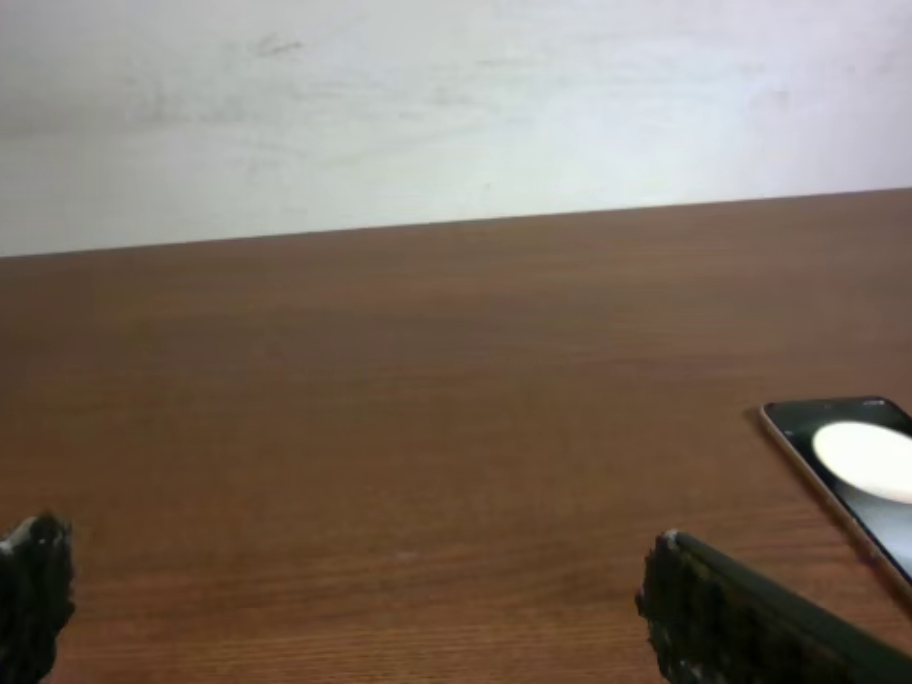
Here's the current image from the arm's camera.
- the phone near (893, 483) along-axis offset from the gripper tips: 16.5 cm
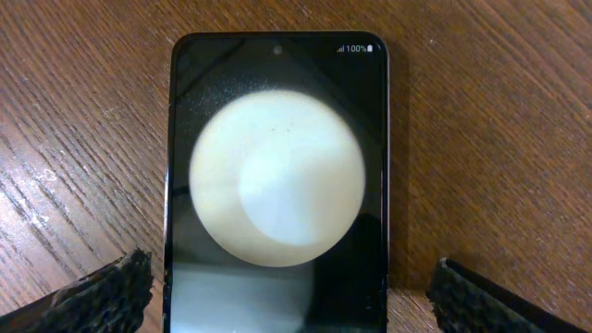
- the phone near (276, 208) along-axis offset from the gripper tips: 0.9 cm
